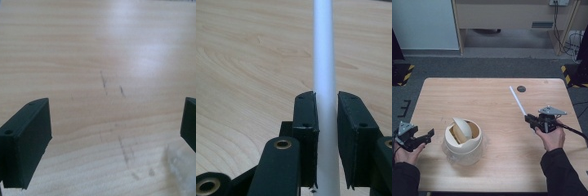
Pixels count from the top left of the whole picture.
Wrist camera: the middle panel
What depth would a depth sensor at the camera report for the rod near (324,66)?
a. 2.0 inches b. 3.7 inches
b.

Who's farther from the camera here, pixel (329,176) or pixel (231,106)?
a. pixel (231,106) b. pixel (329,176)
a.

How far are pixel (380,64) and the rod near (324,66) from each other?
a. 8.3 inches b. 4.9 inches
a.

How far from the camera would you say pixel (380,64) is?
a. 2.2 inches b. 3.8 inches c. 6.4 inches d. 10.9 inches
d.

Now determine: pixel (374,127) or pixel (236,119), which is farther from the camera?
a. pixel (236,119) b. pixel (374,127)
a.

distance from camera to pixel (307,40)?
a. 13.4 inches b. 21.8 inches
a.

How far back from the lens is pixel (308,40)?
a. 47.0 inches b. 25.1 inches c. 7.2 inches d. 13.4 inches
d.

